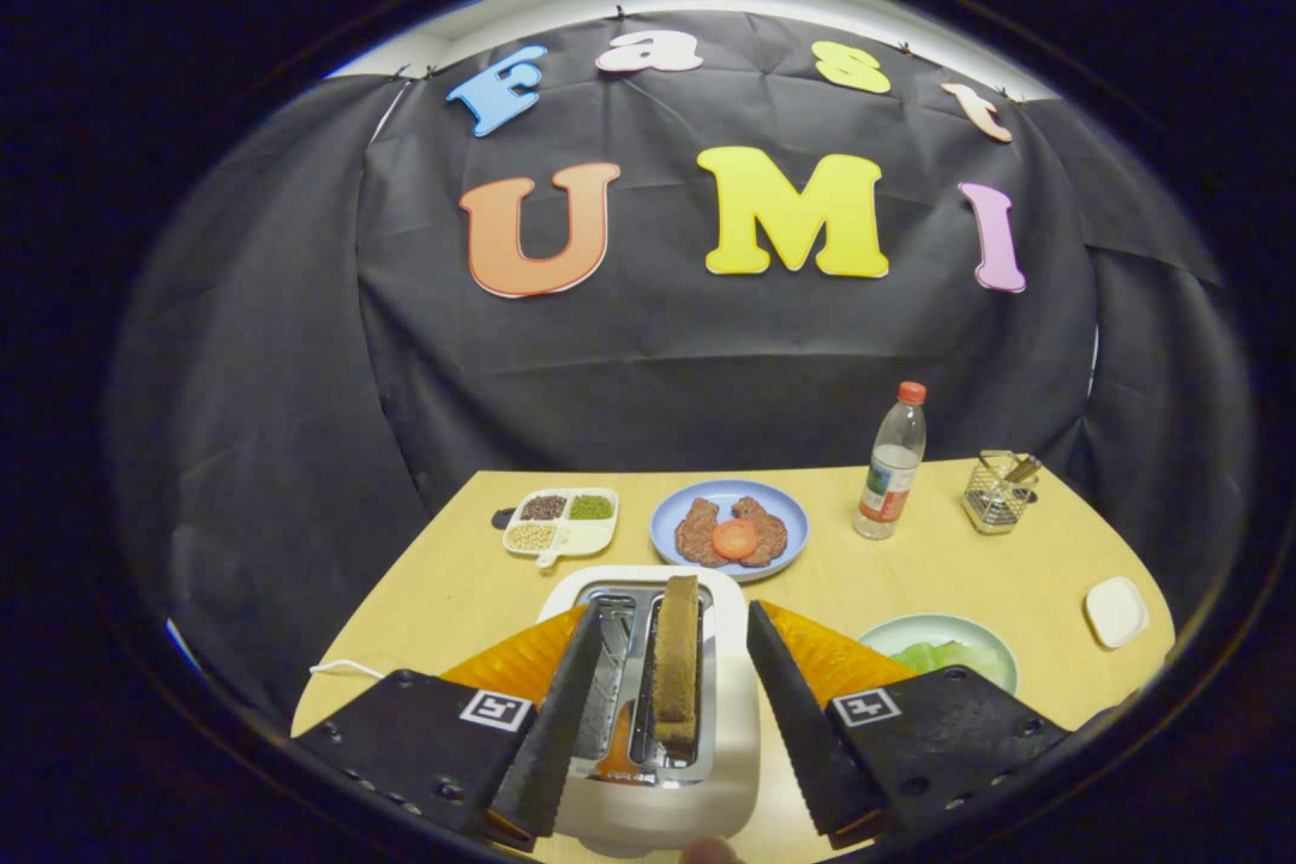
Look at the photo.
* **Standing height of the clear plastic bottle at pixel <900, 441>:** 0.228 meters
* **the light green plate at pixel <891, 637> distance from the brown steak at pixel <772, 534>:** 0.225 meters
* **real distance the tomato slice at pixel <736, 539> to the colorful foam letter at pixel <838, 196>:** 0.724 meters
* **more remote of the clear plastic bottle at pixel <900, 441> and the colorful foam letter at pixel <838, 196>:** The colorful foam letter
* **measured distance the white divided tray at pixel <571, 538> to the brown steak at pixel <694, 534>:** 0.167 meters
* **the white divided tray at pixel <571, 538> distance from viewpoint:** 0.500 meters
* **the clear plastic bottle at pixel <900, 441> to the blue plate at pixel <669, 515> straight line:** 0.330 meters
